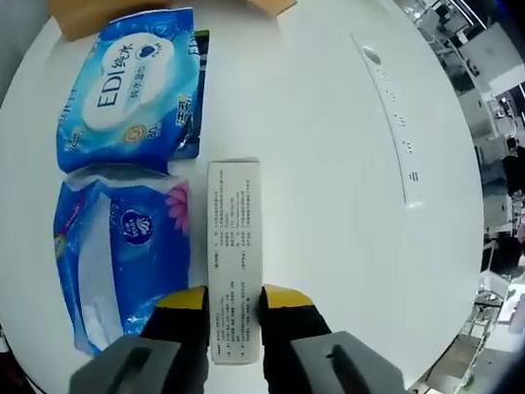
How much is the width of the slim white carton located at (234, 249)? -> I'd estimate 2.7 cm.
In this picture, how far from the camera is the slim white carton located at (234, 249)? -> Roughly 10.1 cm from the viewpoint.
